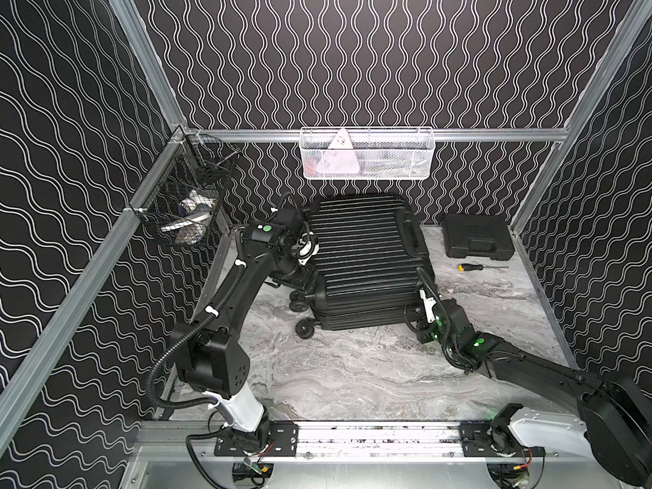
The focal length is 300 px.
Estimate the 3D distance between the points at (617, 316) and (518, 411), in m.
0.368
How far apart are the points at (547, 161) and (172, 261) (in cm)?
124.8
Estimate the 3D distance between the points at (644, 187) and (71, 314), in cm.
120.8
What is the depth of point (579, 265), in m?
0.910
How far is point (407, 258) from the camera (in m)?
0.864
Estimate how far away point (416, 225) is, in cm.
95.5
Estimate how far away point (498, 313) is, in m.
0.988
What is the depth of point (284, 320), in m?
0.964
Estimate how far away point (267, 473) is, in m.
0.726
